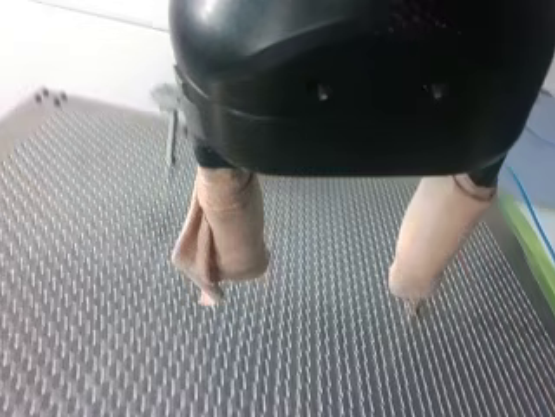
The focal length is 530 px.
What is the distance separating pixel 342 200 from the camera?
82.3 centimetres

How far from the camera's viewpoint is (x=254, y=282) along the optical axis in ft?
1.98

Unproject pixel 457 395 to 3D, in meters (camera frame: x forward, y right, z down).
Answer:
(0.514, 0.179, 0.186)

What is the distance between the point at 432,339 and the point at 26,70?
1109 millimetres

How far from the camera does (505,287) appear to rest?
70.3 cm

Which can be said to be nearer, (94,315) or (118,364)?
(118,364)

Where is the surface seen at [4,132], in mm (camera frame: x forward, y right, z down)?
(780, -389, -107)

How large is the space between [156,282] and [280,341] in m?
0.15

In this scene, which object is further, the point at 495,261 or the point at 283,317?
the point at 495,261

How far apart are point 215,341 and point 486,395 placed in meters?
0.28

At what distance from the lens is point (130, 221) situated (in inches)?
25.88

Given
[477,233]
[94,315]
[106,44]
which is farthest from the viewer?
[106,44]

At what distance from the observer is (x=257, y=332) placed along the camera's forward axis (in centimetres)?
53.6

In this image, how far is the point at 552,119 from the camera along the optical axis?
4.251 feet

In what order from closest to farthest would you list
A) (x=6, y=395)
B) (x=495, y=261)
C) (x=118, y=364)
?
(x=6, y=395)
(x=118, y=364)
(x=495, y=261)

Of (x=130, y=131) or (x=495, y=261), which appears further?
(x=130, y=131)

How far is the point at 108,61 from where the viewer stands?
131.3 centimetres

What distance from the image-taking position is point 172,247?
2.059 feet

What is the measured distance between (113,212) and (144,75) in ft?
2.45

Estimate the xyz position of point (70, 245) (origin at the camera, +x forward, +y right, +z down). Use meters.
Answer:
(0.596, -0.228, 0.042)

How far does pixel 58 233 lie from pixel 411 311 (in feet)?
1.35

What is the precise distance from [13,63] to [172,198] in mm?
806

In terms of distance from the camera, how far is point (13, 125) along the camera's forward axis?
0.80 m
